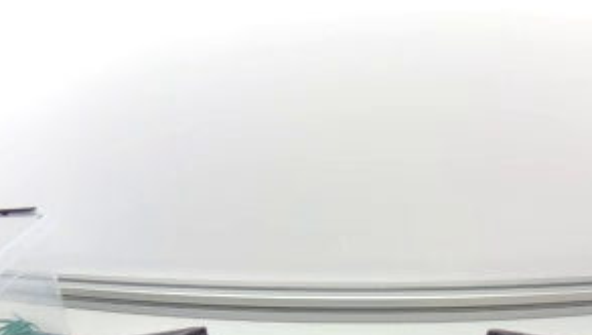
Measured in 3D, the distance from pixel 576,181 to pixel 179,173 is 505 millimeters.
As far as I can tell, pixel 479,197 is 527 millimeters from the camera.
Taking depth into account, pixel 428,116 and pixel 434,43 are 84 millimeters apart.
Seen from the camera, pixel 179,173 lies further off than pixel 434,43 by about 105 millimeters.
Given pixel 428,116 and pixel 134,273, the farther one from the lens is pixel 134,273.
The distance from the camera to pixel 576,181 is 495 millimeters.
Measured from the camera, pixel 380,216 is 558 millimeters away.
